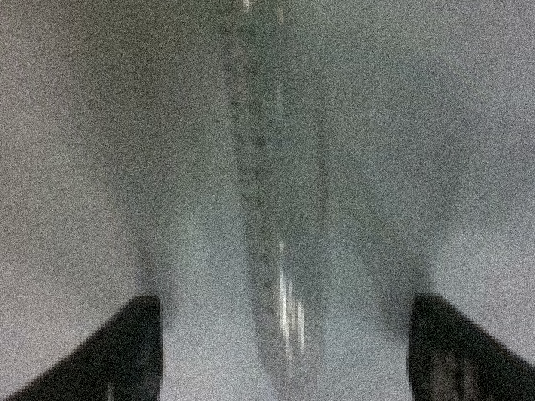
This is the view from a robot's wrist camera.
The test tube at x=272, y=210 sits 2.8 cm from the gripper's fingertips.
